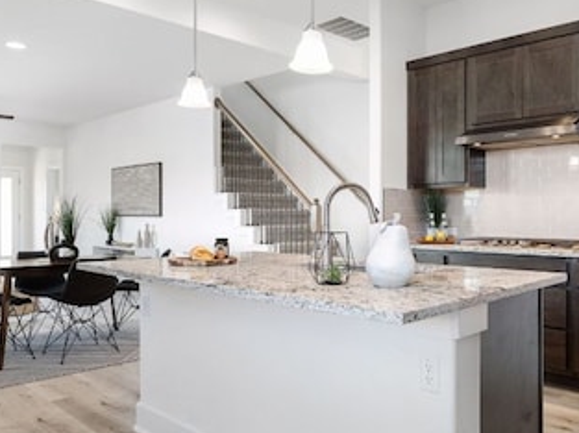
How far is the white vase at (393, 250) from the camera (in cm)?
197.0
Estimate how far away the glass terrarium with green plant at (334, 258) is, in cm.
217.6
